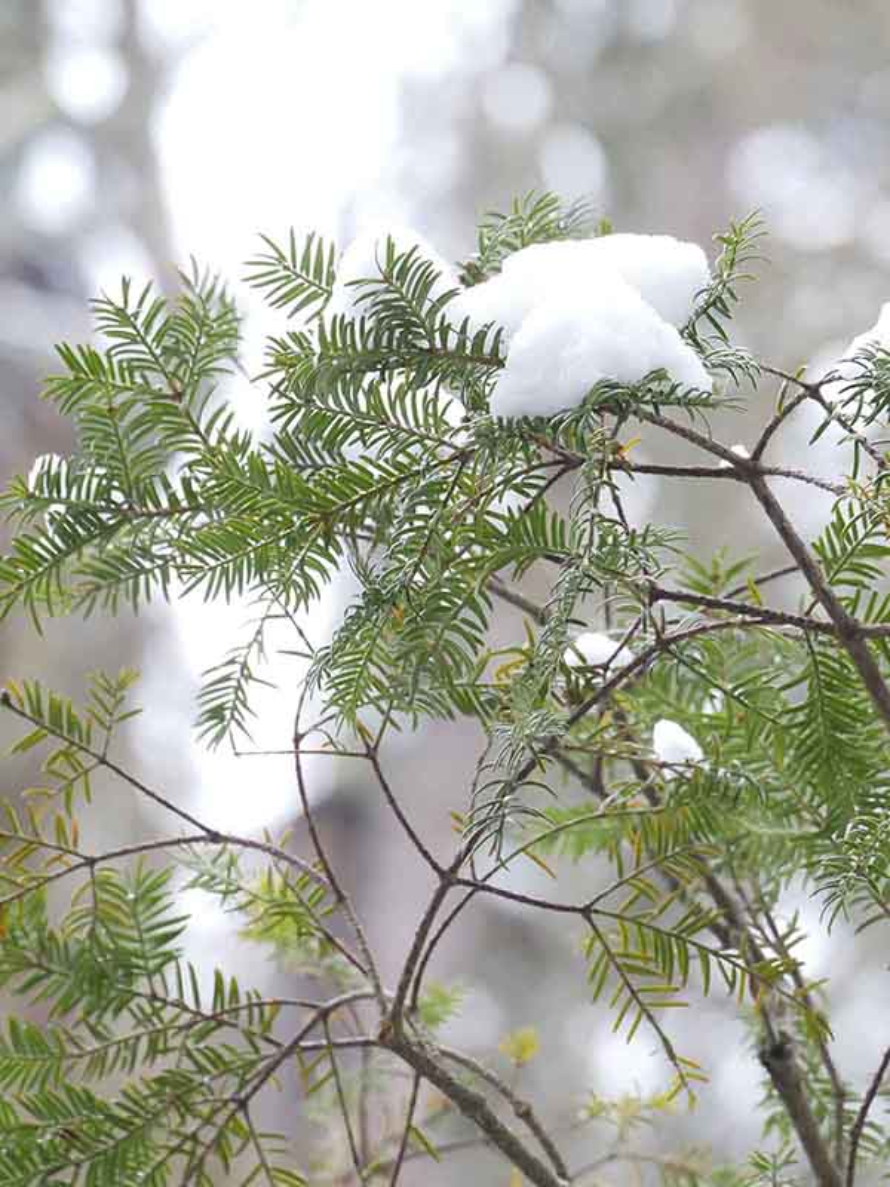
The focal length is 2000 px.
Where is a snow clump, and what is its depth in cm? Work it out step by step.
Pixel: (588, 318)
Endpoints: (454, 324), (706, 282)
Span in the image = sqrt((706 - 454)**2 + (324 - 282)**2) = 255 px
Real span ~ 10.5 cm
Distance from the camera = focal length * real span / span in the image = 2000 * 10.5 / 255 = 82.4 cm
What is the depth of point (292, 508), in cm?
86.9
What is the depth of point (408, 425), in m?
0.874
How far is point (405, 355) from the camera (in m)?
0.838
